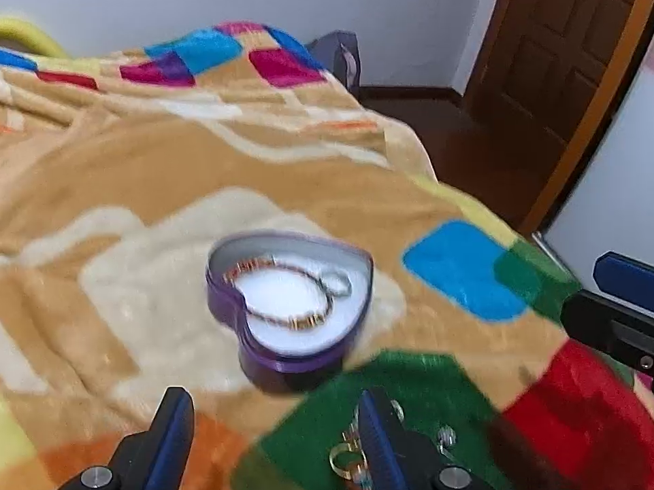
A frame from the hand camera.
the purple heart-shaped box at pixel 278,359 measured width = 9.1 cm
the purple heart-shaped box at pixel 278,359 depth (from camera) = 20.5 cm
